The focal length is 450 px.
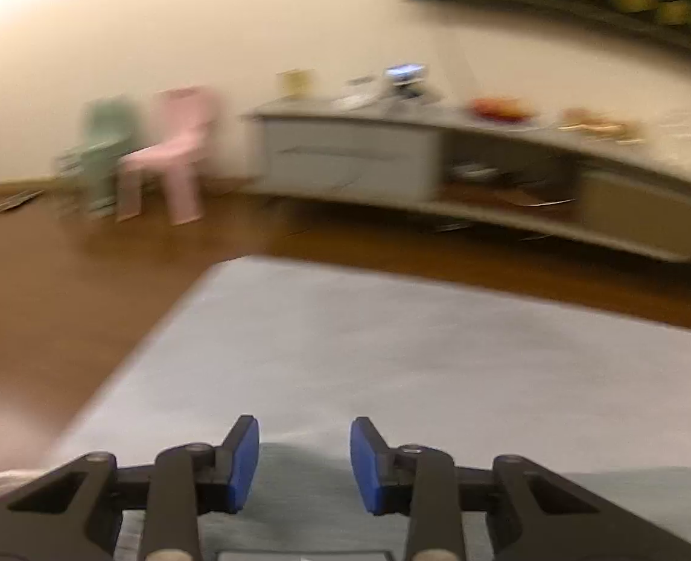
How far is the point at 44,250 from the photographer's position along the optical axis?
157.6cm

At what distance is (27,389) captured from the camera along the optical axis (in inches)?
36.59

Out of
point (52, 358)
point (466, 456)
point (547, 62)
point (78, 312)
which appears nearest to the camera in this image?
point (466, 456)

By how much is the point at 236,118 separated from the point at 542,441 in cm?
183.2

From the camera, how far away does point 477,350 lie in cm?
40.9

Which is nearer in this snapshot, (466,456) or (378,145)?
(466,456)

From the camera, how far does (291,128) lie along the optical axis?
146.1 cm

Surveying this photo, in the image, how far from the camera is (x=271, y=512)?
26.0 cm

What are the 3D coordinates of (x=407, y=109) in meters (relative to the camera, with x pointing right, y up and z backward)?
(0.223, 0.597, -1.472)

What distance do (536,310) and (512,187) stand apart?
114.4cm

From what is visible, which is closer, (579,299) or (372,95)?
(579,299)

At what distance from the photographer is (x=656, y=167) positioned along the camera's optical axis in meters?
1.189

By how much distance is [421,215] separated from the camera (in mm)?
1730

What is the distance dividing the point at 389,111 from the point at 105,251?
3.833 feet

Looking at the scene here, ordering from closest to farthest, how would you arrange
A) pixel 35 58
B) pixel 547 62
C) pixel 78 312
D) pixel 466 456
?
pixel 466 456, pixel 78 312, pixel 547 62, pixel 35 58

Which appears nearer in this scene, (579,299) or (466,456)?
(466,456)

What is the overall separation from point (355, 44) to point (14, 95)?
2.005m

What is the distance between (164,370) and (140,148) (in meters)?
1.955

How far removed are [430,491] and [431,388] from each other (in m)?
0.294

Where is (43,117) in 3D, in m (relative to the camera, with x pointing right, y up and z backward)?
(-1.659, 0.975, -1.979)

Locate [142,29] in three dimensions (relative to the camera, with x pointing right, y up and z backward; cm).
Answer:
(-88.2, 117.6, -165.3)

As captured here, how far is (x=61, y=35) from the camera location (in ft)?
5.603

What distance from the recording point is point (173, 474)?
0.270ft
